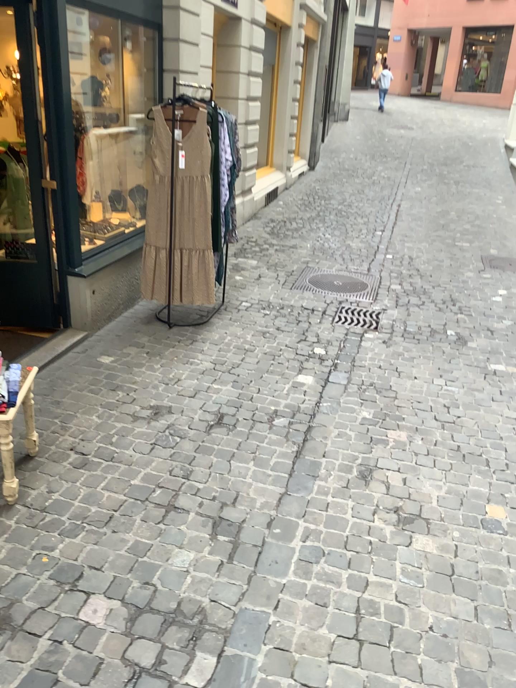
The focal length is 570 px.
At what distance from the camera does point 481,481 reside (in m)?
2.79

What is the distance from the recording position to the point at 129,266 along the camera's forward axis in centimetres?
432

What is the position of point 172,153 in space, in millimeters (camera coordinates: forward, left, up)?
(3918, 584, 1260)

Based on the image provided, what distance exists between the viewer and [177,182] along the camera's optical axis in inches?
158

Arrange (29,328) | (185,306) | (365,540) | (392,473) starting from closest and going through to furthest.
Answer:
(365,540) → (392,473) → (29,328) → (185,306)

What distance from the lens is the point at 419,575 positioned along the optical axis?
7.11 ft

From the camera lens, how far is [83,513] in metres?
2.36

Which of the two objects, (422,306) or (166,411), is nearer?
(166,411)

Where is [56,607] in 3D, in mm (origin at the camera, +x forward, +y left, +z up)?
(1930, 679, -917)

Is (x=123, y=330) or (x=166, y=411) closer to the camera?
(x=166, y=411)

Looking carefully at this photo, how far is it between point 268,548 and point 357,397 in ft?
4.81

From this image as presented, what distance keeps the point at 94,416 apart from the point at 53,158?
1.72 meters

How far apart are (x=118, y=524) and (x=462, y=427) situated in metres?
2.00

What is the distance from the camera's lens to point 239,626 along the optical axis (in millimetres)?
1890

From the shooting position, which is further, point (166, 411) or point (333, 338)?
point (333, 338)

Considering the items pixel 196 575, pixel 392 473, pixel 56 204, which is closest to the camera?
pixel 196 575

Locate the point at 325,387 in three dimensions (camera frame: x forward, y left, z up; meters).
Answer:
(3.62, -0.43, -0.32)

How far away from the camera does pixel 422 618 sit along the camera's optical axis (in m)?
1.99

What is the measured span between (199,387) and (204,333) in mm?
829

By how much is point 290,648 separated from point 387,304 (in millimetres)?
3454

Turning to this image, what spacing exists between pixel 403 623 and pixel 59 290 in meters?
3.02

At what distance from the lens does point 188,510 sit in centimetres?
243

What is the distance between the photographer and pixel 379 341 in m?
4.31
